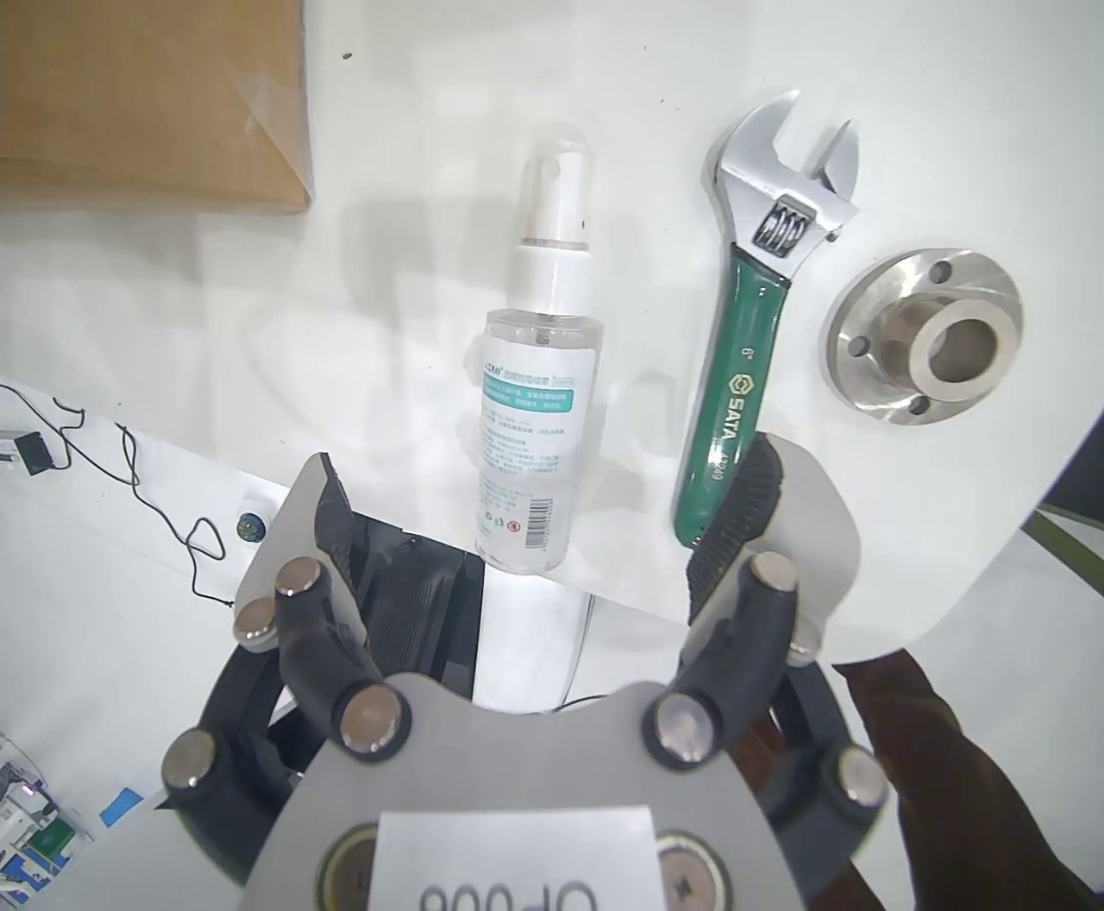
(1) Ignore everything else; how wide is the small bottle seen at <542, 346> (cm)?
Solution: Probably around 3.7 cm.
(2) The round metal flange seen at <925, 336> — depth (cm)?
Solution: The round metal flange seen at <925, 336> sits about 10.9 cm away.
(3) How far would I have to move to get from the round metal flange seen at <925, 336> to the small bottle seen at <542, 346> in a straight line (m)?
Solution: roughly 0.110 m
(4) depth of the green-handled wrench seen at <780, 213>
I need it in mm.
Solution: It's about 119 mm away.
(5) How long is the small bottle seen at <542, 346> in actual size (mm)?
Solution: My estimate is 146 mm.
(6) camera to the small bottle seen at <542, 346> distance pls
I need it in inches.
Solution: It's 4.9 in away.
